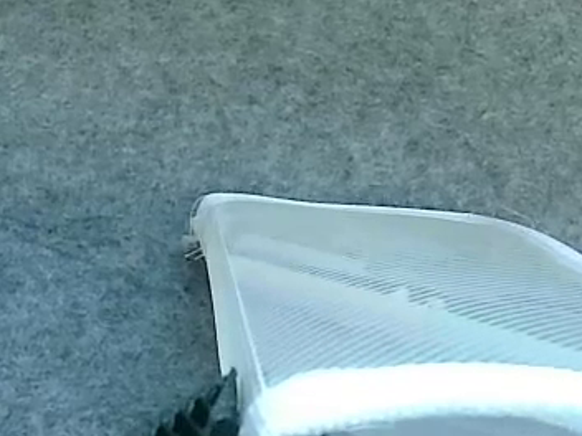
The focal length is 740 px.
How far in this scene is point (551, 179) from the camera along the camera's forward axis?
33.7 centimetres

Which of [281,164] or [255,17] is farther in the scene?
[255,17]

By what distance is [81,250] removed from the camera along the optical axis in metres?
0.299

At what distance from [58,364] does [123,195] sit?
76mm

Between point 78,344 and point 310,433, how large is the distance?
193 millimetres

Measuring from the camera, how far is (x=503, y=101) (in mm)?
353

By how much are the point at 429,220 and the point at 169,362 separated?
0.400 ft

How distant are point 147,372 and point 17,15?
18.0cm

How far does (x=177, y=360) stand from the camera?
0.282 meters

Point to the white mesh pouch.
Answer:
(427,289)

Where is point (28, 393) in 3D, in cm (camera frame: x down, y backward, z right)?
(6.5, -27.0, -9.7)

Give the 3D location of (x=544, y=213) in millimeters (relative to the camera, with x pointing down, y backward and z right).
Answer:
(-1, -328, 109)

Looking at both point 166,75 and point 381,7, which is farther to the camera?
point 381,7

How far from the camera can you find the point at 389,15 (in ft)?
1.212

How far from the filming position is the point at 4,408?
267 millimetres

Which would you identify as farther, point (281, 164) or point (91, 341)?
point (281, 164)

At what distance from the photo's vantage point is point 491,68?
361 mm

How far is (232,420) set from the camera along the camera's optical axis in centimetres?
12.2
